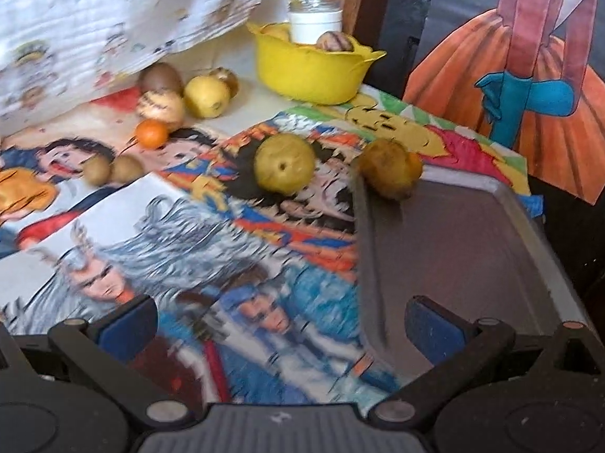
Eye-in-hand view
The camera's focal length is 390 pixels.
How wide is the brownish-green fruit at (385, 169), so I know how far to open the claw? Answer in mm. about 63 mm
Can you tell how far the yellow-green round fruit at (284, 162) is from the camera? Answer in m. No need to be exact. about 0.32 m
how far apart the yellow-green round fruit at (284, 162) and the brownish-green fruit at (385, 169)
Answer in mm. about 107 mm
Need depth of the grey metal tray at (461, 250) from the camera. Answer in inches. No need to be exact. about 13 in
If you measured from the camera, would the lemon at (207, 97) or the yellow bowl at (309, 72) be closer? the lemon
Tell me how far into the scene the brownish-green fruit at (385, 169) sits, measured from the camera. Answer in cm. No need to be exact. about 36 cm
